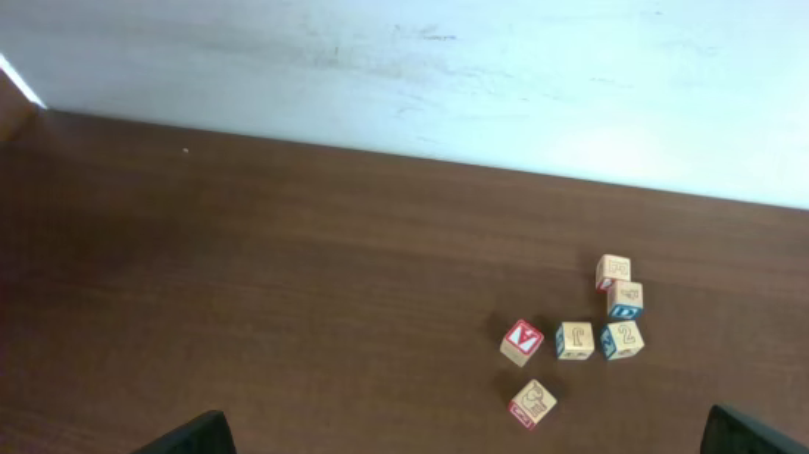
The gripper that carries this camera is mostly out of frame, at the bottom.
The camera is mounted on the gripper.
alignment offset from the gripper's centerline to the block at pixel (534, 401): right by 5.8 centimeters, down by 23.5 centimeters
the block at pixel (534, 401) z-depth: 44.1 centimeters
